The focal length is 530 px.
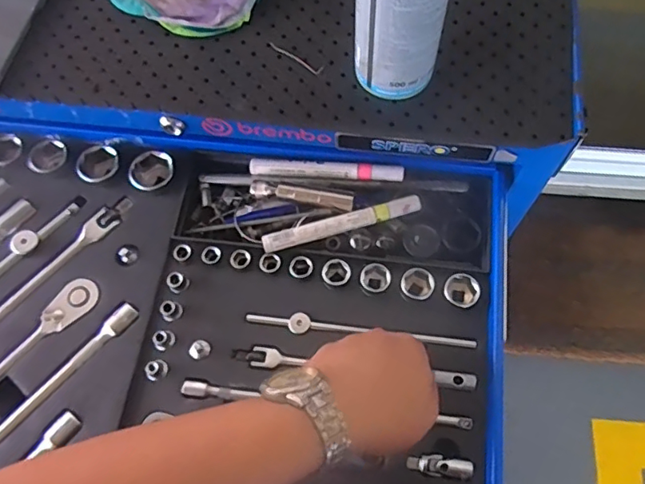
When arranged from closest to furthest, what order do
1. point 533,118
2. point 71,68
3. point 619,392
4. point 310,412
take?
point 310,412 < point 533,118 < point 71,68 < point 619,392

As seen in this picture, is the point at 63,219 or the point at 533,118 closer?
the point at 533,118

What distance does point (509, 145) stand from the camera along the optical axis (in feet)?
1.38

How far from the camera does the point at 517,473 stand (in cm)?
119.3

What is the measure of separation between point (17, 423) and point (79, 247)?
0.16 meters

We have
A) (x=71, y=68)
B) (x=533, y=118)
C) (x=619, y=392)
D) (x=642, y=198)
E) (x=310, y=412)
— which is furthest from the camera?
(x=642, y=198)

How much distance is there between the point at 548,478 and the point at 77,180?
117.4cm

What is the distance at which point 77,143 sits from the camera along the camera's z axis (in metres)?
0.52

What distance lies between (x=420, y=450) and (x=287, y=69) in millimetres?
329

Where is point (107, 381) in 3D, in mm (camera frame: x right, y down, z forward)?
(-178, 116, 439)

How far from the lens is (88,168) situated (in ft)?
1.68

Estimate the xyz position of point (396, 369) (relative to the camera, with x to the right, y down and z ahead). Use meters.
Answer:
(0.050, 0.087, 0.357)

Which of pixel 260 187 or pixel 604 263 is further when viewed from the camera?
pixel 604 263

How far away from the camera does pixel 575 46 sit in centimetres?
43.8

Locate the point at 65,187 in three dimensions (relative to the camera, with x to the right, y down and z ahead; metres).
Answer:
(-0.241, -0.051, 0.504)

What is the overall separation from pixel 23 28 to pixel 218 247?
0.835 feet

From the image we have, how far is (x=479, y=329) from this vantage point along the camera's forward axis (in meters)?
0.44

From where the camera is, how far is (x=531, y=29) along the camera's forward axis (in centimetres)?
45.1

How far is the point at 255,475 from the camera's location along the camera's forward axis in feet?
0.98

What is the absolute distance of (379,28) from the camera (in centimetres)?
37.0

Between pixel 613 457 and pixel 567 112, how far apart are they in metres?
1.06

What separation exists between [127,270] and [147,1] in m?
0.23

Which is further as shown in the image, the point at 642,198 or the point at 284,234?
the point at 642,198
